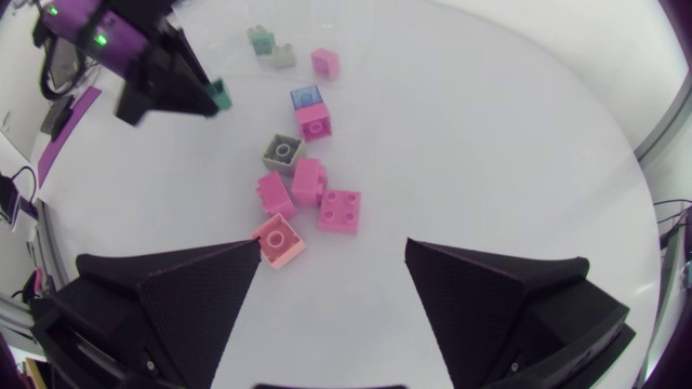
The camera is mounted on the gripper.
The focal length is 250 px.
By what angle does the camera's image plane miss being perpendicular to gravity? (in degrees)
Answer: 26 deg
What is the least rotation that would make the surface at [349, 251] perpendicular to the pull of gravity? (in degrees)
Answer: 0 deg
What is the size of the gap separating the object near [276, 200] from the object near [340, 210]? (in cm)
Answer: 2.3 cm
